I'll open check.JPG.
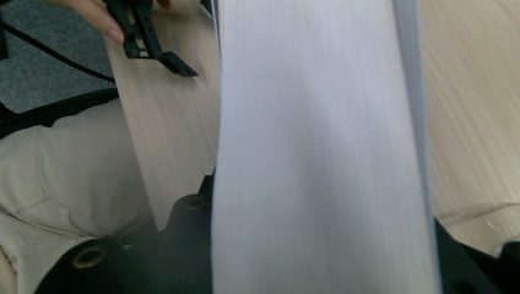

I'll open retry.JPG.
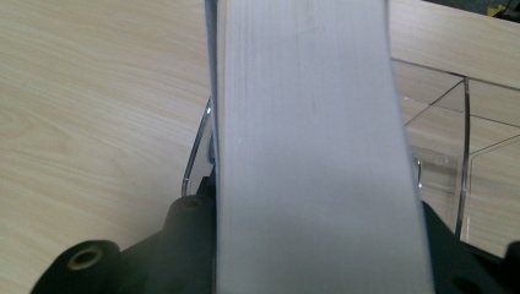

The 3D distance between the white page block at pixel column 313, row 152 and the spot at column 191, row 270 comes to 4 cm.
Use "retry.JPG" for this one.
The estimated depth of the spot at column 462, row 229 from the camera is 27 cm.
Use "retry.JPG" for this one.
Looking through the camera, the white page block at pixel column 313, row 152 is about 7 cm away.
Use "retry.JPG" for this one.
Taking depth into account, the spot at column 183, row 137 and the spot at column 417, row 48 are 32 cm apart.
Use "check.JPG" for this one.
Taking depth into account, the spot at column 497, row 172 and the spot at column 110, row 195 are 47 cm apart.
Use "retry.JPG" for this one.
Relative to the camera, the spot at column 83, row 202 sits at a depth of 28 cm.
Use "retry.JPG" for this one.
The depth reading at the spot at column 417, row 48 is 35 cm.
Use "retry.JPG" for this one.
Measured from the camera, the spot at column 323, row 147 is 7 cm away.
